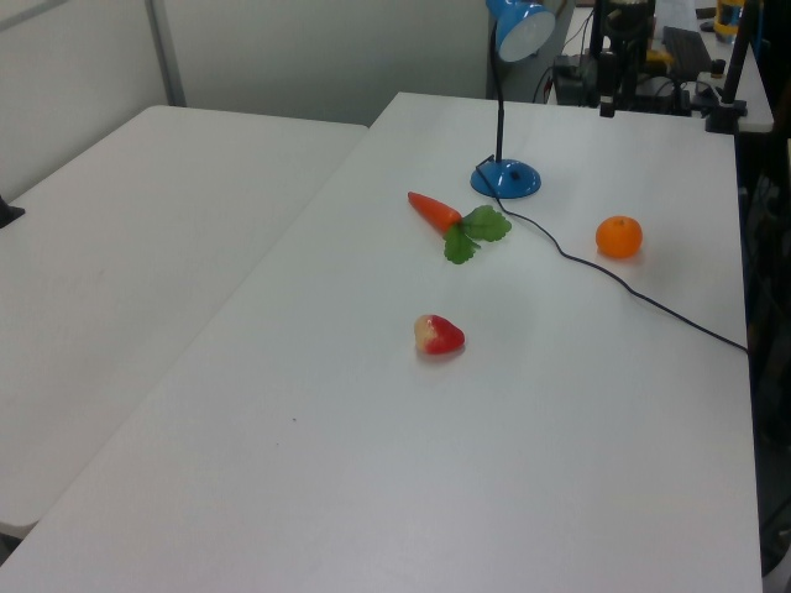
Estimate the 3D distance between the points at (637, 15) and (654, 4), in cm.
3.2
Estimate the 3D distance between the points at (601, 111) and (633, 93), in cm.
10.1
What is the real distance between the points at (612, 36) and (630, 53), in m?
0.041
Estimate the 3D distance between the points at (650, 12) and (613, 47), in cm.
6.6
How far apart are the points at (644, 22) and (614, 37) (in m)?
0.043
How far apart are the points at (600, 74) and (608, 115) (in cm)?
7.0
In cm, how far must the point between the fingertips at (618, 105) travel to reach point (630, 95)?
4.3
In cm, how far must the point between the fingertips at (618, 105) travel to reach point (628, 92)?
4.3
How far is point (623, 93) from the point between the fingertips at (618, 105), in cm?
4.4
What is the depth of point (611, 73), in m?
1.079
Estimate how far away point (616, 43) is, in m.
1.086
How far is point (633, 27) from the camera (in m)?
1.067
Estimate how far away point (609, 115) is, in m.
1.132
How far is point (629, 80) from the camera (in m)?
1.188
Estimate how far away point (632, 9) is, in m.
1.052
